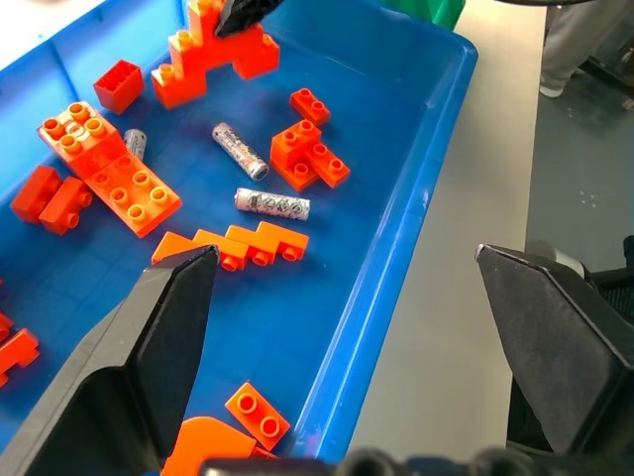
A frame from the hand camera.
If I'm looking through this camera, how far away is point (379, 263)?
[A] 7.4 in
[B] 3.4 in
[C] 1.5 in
A
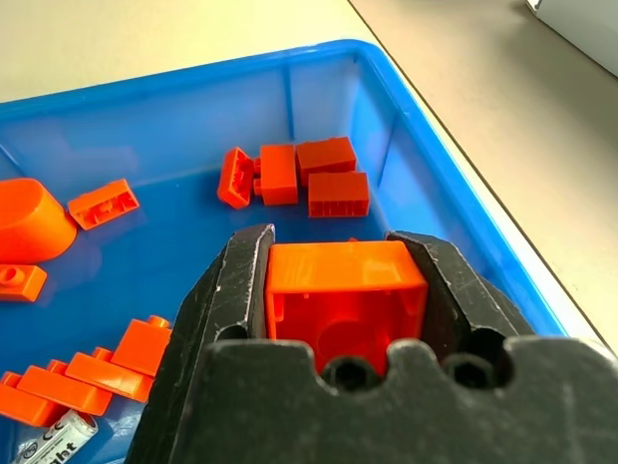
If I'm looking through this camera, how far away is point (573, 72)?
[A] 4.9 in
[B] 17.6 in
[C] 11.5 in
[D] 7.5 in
C
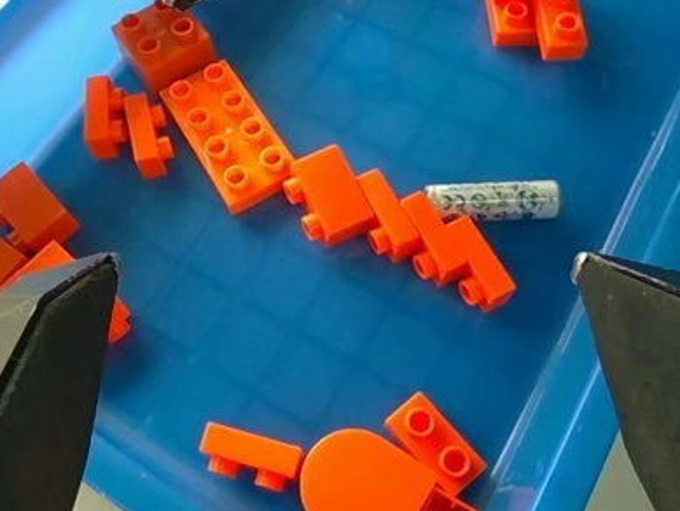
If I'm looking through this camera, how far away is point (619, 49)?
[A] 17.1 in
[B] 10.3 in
B
